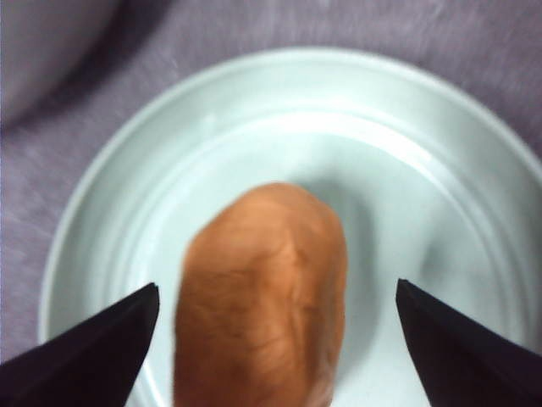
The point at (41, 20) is 1.9 in above the table.
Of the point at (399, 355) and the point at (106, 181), the point at (106, 181) is higher.
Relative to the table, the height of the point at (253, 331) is 2.5 in.
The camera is 6.4 in above the table.
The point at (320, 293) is 2.2 in above the table.
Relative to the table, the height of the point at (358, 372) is 0.0 in.
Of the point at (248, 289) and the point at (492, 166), the point at (492, 166) is lower.
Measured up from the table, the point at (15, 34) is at 2.1 in.
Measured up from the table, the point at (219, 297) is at 2.5 in.
